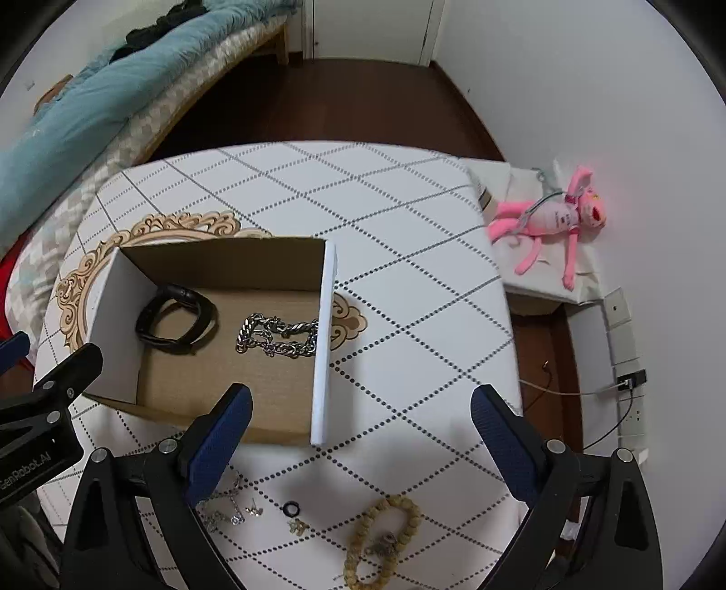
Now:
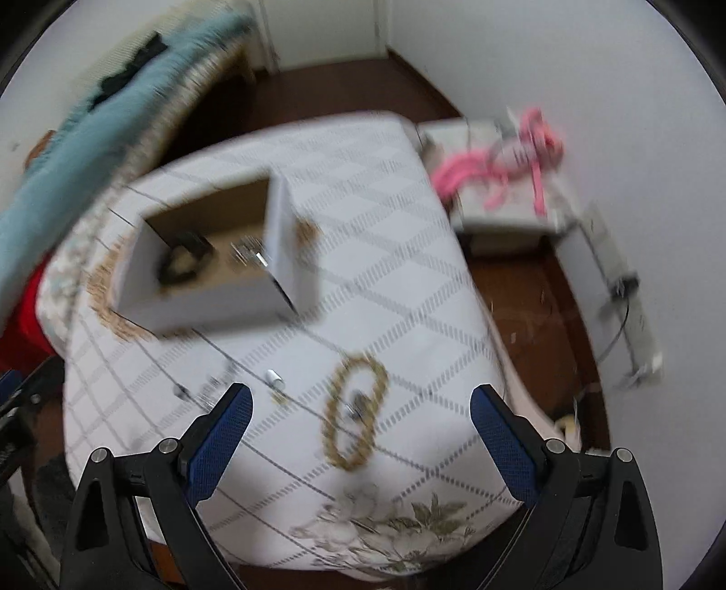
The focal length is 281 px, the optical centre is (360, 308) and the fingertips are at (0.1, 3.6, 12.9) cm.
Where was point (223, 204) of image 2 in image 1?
[240, 257]
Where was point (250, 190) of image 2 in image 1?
[284, 248]
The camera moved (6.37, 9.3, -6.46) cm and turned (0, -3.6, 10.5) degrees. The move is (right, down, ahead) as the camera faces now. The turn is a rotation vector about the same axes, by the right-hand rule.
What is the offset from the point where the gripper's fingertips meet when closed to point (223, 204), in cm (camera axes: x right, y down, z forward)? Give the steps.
In image 1: (240, 257)
Lens distortion: too large to triangulate
Depth by eye ~ 26.0 cm
Right of the camera ~ -14.7 cm
Down from the camera ~ -11.2 cm
From the fingertips = (right, down, depth) - fingertips = (-14.7, -11.2, 26.0) - (0.1, 3.6, 12.9) = (-14.8, -14.8, 13.1) cm
Between the fingers? no
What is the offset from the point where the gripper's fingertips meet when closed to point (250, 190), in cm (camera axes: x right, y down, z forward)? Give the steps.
In image 1: (284, 248)
Lens distortion: too large to triangulate
Depth by eye ~ 25.4 cm
Right of the camera ~ -11.3 cm
Down from the camera ~ -12.1 cm
From the fingertips = (right, down, depth) - fingertips = (-11.3, -12.1, 25.4) - (0.1, 3.6, 12.9) = (-11.4, -15.7, 12.5) cm
Between the fingers? no
